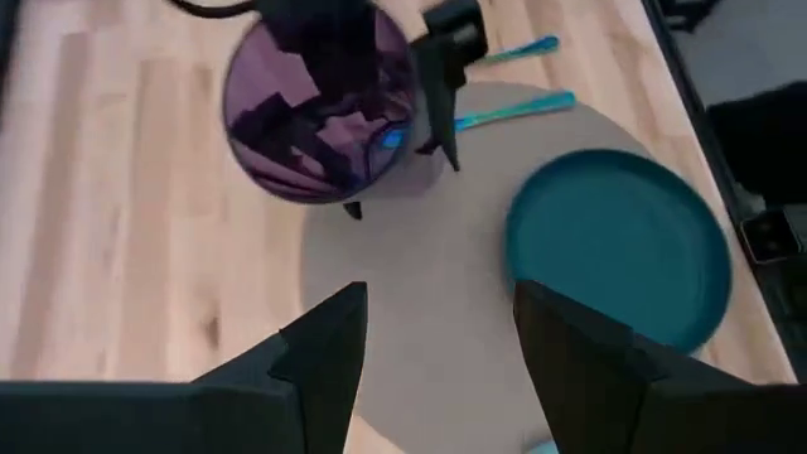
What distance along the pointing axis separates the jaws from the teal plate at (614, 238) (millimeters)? 261
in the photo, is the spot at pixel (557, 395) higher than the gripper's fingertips no
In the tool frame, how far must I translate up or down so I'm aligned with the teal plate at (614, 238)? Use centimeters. down by 8.2
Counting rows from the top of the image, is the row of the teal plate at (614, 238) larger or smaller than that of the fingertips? smaller
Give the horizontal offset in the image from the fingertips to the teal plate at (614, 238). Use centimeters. right by 18.4
